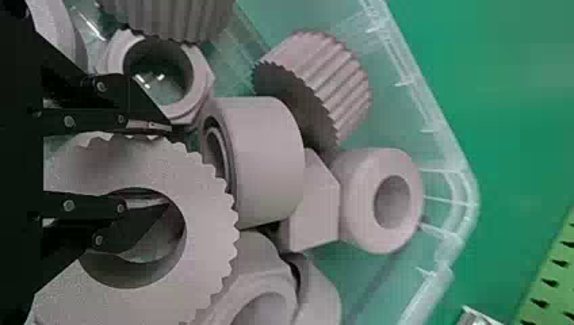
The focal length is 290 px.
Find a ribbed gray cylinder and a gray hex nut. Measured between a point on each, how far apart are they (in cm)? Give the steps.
Ribbed gray cylinder: pixel (339, 81), depth ~ 22.5 cm
Gray hex nut: pixel (202, 81), depth ~ 22.6 cm
Gap across the image ~ 10.6 cm
Depth gap = 22.6 - 22.5 = 0.1 cm
Distance = sqrt(gap across the image**2 + depth gap**2) = sqrt(10.6**2 + 0.1**2) = 10.6 cm
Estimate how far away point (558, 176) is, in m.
0.618
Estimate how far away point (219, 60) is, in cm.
28.8
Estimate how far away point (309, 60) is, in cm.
21.5
